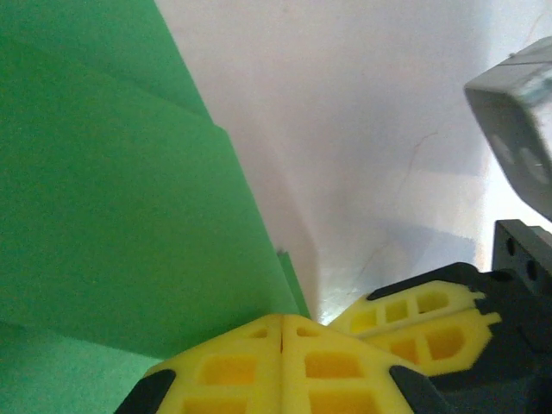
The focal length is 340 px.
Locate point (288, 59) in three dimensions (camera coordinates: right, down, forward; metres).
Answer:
(0.003, -0.041, 0.094)

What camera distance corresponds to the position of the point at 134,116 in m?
0.064

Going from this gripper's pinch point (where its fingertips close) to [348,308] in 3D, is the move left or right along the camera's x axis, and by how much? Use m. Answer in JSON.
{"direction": "right", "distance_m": 0.026}

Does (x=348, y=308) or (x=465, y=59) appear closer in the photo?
(x=348, y=308)

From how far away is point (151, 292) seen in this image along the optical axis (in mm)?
72

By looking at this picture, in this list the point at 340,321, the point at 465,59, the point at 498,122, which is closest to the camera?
the point at 498,122

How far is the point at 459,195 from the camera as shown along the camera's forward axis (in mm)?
201

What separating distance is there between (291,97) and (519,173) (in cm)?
6.8

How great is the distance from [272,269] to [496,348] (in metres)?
0.060

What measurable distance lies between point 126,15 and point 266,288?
0.072 m

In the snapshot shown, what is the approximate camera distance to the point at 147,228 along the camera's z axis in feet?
0.225

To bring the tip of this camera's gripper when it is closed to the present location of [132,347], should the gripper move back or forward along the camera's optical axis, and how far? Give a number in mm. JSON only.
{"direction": "back", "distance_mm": 22}

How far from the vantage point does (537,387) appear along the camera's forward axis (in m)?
0.078

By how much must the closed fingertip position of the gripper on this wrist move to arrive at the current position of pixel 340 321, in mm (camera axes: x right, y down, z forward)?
(22, 7, 30)

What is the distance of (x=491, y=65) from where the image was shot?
197 mm

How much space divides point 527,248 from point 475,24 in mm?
127

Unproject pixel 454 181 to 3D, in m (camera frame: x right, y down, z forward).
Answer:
(0.101, -0.014, 0.192)

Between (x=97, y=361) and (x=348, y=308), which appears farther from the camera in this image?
(x=348, y=308)

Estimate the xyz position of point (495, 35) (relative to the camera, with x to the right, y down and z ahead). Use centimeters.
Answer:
(12.7, -9.9, 19.4)

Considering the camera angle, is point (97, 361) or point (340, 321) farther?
point (340, 321)

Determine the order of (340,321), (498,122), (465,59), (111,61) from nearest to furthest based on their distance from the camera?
(111,61), (498,122), (340,321), (465,59)

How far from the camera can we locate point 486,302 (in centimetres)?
10.0

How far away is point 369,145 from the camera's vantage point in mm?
128

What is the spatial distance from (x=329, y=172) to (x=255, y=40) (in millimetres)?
49

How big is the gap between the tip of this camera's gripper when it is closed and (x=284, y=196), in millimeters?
39

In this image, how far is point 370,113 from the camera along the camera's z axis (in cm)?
12.5
